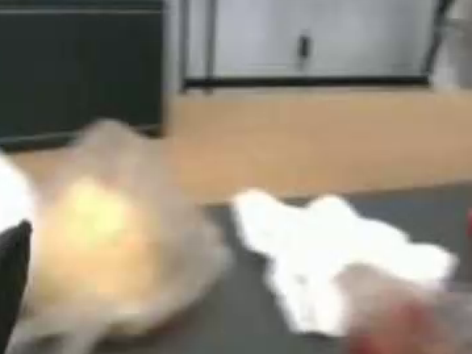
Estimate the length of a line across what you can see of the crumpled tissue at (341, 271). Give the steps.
Physical size ≈ 8.6 cm
Endpoints: (336, 337), (347, 200)
Size in the image = sqrt((347 - 336)^2 + (337 - 200)^2) = 137 px
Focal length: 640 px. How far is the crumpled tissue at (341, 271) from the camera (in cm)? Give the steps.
Distance = focal length * physical size / size in the image = 640 * 8.6 / 137 = 40.2 cm
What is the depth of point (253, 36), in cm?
313.8
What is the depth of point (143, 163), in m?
0.327
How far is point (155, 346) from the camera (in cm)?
33.1
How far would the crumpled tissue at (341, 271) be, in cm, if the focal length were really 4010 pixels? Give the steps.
Distance = focal length * physical size / size in the image = 4010 * 8.6 / 137 = 251.7 cm
